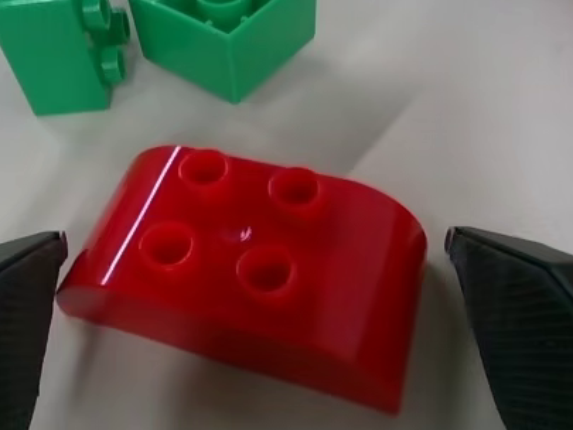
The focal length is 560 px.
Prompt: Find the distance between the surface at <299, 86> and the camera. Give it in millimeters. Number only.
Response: 148

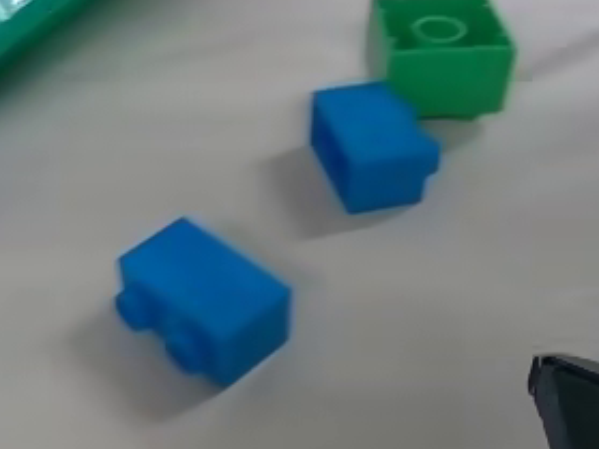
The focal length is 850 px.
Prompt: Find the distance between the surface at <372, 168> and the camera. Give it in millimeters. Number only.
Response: 207

